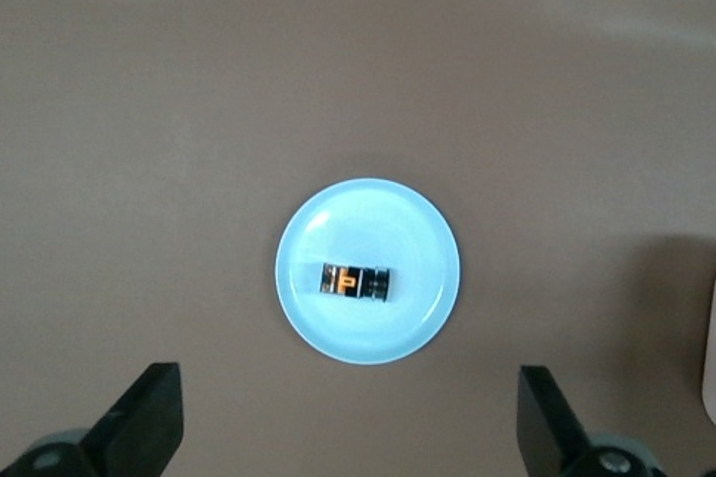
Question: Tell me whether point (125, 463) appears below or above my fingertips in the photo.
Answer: Below

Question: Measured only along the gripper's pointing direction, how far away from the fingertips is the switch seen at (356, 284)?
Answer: 38.8 centimetres

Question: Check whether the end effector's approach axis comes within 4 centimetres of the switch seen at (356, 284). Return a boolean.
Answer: False

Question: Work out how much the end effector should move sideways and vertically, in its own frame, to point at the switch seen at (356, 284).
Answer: 1.9 centimetres left; 7.3 centimetres down

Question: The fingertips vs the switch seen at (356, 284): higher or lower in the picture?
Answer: Lower

